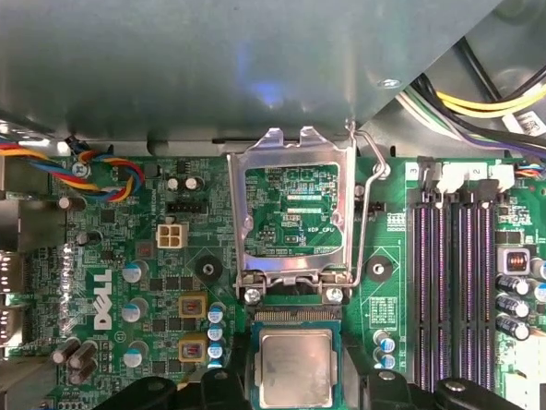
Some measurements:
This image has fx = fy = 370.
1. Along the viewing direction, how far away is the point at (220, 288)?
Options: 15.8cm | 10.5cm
15.8cm
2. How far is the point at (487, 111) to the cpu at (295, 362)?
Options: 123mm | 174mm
123mm
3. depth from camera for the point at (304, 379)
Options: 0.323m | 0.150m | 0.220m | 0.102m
0.150m
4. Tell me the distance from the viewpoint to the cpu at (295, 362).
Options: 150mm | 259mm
150mm
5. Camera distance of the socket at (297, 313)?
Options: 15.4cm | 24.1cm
15.4cm
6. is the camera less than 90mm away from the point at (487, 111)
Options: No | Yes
No
